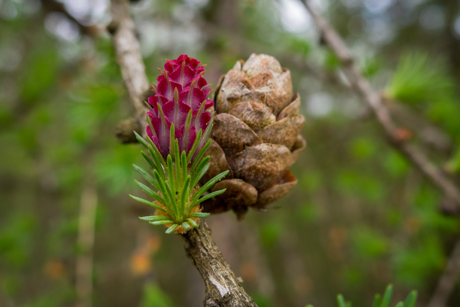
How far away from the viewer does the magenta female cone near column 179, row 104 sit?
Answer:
Roughly 4.9 cm
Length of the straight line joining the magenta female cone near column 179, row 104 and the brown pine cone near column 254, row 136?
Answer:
Roughly 1.5 cm
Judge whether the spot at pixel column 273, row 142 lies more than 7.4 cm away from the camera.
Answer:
No
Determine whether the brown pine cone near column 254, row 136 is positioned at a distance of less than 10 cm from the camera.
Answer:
Yes
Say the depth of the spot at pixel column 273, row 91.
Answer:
Roughly 6.0 cm
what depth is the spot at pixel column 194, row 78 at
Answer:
Roughly 5.0 cm
